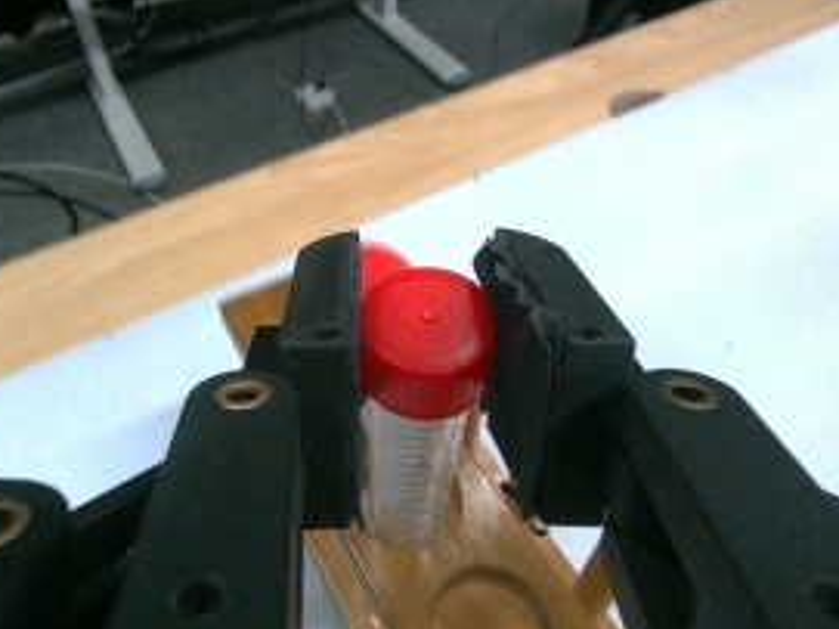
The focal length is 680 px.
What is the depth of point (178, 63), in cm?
172.6
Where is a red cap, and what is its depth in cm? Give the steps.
Pixel: (428, 336)
Edges: (425, 271), (425, 419)
Size in the image = 419 - 271 = 148 px
Real size ≈ 2.1 cm
Depth = focal length · real size / size in the image = 680 · 2.1 / 148 = 9.6 cm
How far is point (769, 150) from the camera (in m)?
0.366
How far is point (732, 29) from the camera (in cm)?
50.1
